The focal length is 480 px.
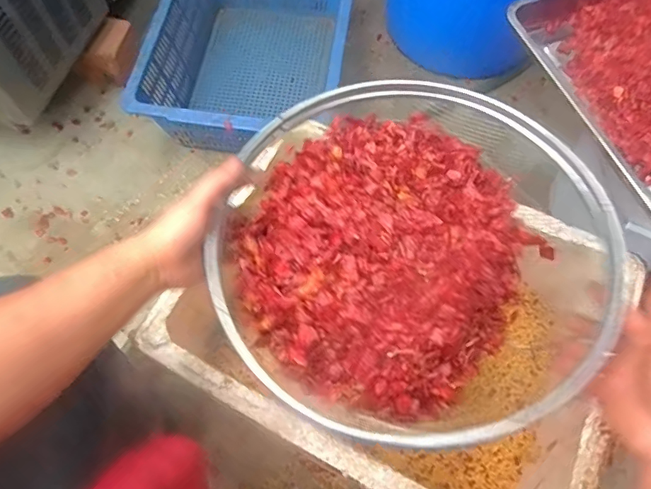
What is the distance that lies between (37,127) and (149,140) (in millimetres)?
259

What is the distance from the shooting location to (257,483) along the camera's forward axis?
2.754 feet

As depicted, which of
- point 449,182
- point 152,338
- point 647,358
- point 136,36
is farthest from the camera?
point 136,36

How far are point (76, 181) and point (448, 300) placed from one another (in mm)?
992

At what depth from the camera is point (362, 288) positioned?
18.35 inches

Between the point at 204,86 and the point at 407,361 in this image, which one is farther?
the point at 204,86

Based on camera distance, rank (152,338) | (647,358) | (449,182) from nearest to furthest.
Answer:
(647,358), (449,182), (152,338)

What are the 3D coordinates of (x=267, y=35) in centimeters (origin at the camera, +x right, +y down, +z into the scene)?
(-15.0, -54.1, 121.5)

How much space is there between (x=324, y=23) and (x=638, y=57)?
78.5 cm

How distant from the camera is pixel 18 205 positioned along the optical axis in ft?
3.57

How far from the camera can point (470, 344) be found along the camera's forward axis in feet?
1.54

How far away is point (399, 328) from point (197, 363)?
0.32m

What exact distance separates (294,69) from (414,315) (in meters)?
0.93

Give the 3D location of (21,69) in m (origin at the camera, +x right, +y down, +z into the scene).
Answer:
(-0.595, -0.344, 0.930)

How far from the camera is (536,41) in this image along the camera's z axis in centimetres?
69.7

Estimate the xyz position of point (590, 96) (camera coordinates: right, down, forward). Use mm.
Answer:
(368, -205, 655)

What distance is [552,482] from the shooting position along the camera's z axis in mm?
630

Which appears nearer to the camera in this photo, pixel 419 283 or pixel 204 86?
pixel 419 283

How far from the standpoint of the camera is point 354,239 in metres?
0.49

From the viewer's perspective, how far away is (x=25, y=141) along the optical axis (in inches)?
44.35

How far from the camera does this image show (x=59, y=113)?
1133 mm

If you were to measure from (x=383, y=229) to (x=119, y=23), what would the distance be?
971 mm

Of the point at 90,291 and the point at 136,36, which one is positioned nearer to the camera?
the point at 90,291
